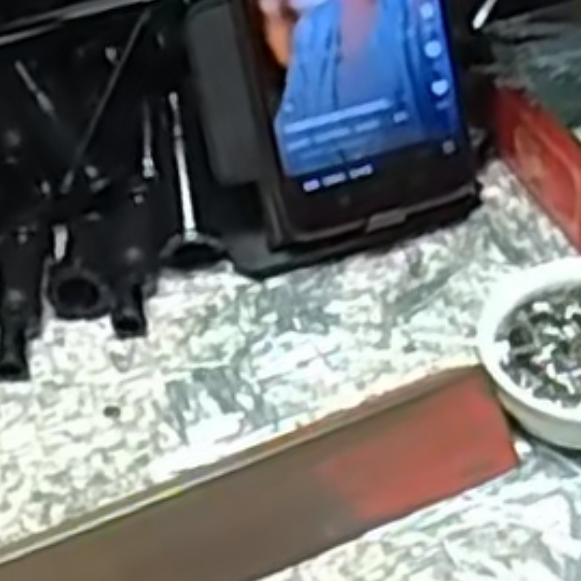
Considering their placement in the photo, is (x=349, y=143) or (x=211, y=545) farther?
(x=349, y=143)

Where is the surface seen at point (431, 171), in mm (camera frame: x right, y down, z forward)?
(54, -45, 531)

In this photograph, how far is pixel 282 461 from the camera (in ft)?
1.462

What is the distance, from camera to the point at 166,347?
1.695 feet

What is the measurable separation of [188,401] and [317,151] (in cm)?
10.5

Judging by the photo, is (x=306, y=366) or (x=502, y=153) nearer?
(x=306, y=366)

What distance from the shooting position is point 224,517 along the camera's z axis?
0.436 metres

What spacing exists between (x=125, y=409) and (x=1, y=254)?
0.092 meters

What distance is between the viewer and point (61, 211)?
55.0cm

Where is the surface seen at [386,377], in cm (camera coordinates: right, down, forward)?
(3.4, 3.1, 49.6)

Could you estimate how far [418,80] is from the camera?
1.709 feet

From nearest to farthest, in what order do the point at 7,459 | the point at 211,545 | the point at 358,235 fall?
the point at 211,545
the point at 7,459
the point at 358,235

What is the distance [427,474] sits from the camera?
45.5 cm

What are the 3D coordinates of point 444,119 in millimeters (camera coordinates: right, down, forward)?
(58, -64, 527)

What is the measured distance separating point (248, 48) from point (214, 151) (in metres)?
0.040

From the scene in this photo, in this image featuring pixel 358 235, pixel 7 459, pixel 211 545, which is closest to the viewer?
pixel 211 545

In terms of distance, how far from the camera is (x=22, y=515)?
18.24 inches

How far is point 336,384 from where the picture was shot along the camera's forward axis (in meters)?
0.495

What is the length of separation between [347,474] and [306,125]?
0.137 metres

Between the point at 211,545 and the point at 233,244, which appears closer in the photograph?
the point at 211,545

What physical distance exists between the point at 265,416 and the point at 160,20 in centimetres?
16.0

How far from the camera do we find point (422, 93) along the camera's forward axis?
1.714 feet

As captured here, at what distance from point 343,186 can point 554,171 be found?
0.080 m
